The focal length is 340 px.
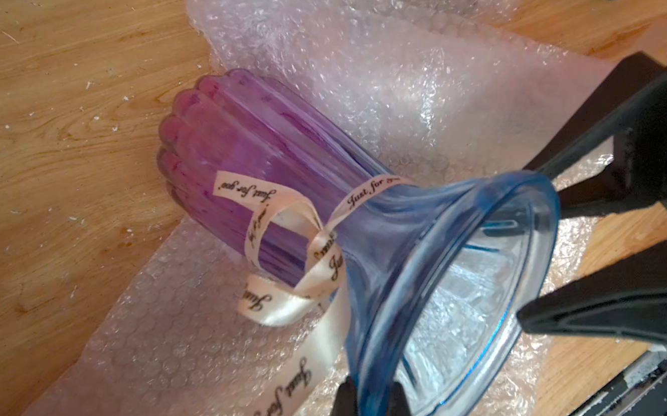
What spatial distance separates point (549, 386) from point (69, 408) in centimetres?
34.5

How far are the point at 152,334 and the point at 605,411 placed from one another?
13.94 inches

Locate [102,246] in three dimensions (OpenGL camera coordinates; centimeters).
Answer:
(-17.1, -2.7, -27.6)

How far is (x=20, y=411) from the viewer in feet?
0.805

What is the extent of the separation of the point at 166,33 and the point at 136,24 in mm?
28

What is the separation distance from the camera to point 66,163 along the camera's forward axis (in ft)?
0.964

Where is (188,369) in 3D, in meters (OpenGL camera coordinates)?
(-0.100, -0.106, -0.251)

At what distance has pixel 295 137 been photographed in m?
0.196

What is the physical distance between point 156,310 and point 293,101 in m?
0.174

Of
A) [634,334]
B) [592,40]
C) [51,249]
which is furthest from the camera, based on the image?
[592,40]

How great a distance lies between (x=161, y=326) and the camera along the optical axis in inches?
10.22

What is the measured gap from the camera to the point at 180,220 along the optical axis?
0.926ft

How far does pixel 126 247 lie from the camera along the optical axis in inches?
10.87

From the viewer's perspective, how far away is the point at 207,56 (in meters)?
0.325

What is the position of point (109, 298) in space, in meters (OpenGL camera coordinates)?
(-0.159, -0.061, -0.265)

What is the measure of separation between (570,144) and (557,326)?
6.9 centimetres

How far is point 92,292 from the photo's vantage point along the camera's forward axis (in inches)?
10.49

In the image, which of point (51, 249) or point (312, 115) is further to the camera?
point (51, 249)

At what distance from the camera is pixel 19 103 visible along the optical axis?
1.010 feet

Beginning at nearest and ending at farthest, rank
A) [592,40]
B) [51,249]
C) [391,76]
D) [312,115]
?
1. [312,115]
2. [391,76]
3. [51,249]
4. [592,40]

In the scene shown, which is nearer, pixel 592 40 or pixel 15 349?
pixel 15 349

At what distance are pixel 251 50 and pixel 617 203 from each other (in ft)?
0.811

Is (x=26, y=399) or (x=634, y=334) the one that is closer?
(x=634, y=334)
